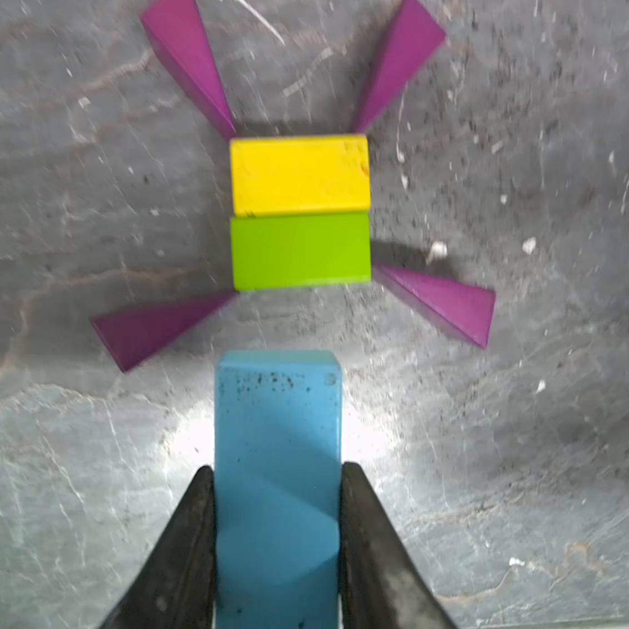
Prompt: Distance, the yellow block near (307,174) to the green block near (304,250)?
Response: About 0.030 metres.

